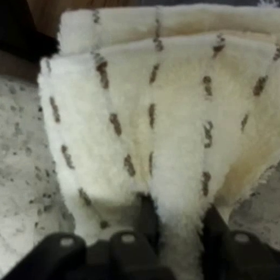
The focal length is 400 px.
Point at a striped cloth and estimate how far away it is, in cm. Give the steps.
Position in the image: (182, 100)
Endpoints: (54, 54), (271, 169)
Span in the image = sqrt((271 - 54)^2 + (169 - 54)^2) = 246 px
Real span: about 9.1 cm
Depth = focal length * real span / span in the image = 400 * 9.1 / 246 = 14.8 cm
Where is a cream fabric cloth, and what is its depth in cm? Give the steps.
Position in the image: (179, 121)
Endpoints: (54, 55), (270, 169)
Span in the image = sqrt((270 - 54)^2 + (169 - 55)^2) = 244 px
Real span: about 9.1 cm
Depth = focal length * real span / span in the image = 400 * 9.1 / 244 = 14.9 cm
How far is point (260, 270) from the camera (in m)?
0.102
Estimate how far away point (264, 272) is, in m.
0.100
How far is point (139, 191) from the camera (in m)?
0.150
